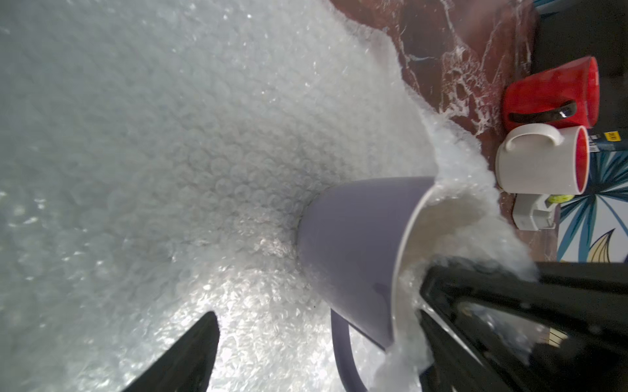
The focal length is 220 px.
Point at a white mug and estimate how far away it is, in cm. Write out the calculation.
Position in the image: (541, 161)
Endpoints: (542, 124), (542, 193)
Size in the image = 193 - 124 = 69 px
Physical size ~ 9.3 cm
Depth = focal length * physical size / size in the image = 220 * 9.3 / 69 = 29.7 cm
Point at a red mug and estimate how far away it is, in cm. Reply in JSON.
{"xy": [554, 98], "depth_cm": 28.9}
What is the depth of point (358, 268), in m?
0.095
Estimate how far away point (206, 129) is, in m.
0.117
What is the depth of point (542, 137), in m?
0.288
